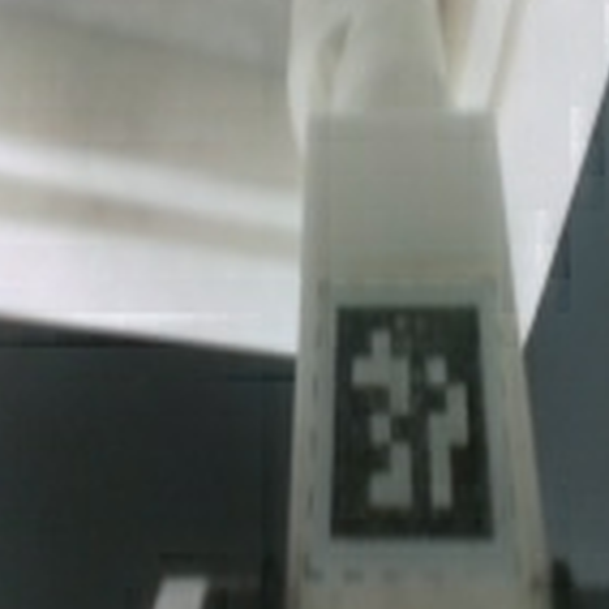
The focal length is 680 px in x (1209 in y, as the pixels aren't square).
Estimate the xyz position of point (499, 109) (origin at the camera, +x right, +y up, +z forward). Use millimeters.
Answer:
(42, 23, 141)

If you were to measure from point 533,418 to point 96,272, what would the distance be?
0.152 m

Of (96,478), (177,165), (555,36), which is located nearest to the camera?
(555,36)

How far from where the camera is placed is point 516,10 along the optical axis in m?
0.130

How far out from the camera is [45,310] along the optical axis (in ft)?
0.574

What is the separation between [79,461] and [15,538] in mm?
46

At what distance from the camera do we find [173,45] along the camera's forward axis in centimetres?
17.4

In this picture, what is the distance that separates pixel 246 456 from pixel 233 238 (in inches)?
3.92

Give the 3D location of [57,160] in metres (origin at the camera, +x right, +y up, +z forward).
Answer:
(-0.055, 0.018, 0.159)

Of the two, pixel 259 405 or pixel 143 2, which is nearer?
pixel 143 2

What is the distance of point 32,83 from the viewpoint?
165 millimetres

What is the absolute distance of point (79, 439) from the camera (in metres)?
0.253

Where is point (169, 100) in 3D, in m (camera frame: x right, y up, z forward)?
(-0.033, 0.028, 0.168)

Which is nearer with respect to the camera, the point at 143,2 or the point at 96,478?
the point at 143,2

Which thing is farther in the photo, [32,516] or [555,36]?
[32,516]

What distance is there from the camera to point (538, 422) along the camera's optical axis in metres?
0.241

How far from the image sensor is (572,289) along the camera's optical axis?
208 millimetres

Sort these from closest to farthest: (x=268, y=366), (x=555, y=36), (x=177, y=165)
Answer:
(x=555, y=36), (x=177, y=165), (x=268, y=366)

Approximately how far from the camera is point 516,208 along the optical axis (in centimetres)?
15.3

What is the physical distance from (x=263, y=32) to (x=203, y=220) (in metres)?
0.031

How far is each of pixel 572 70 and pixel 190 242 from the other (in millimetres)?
89

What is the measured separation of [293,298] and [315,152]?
0.078 m

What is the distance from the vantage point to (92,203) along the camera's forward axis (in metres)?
0.162
